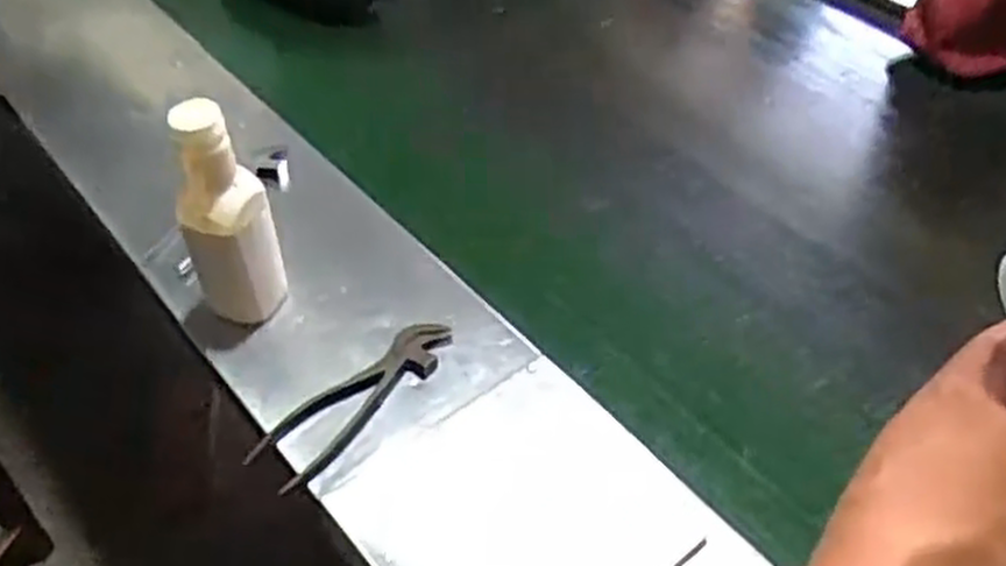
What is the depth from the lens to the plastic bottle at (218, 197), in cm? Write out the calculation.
Opposite edges: (191, 97), (254, 325)
Physical size across the line of sight ≈ 19.0 cm
Apparent size = √((254 − 191)² + (325 − 97)²) = 237 px
Focal length ≈ 940 px
Distance = focal length × physical size ÷ apparent size = 940 × 19.0 ÷ 237 = 75.4 cm
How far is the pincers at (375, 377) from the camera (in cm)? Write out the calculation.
Opposite edges: (278, 492), (451, 339)
Physical size across the line of sight ≈ 18.6 cm
Apparent size = √((451 − 278)² + (492 − 339)²) = 231 px
Distance = focal length × physical size ÷ apparent size = 940 × 18.6 ÷ 231 = 75.7 cm
